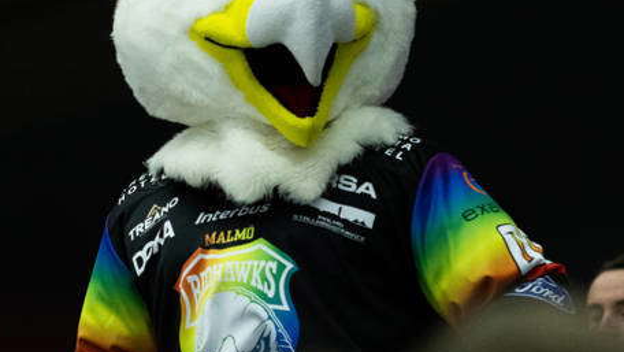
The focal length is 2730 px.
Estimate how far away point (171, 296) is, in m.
4.36
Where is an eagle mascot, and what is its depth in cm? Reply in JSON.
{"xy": [281, 154], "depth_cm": 437.1}
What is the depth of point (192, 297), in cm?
430.9
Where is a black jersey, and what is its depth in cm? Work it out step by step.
Position in the image: (297, 273)
Edge pixels: (80, 322), (519, 232)
Span in pixels = √((519 - 80)² + (322 - 232)²) = 448 px
True span ≈ 70.9 cm
Depth = focal length × true span / span in pixels = 2730 × 70.9 / 448 = 432.0 cm
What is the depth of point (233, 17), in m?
4.35
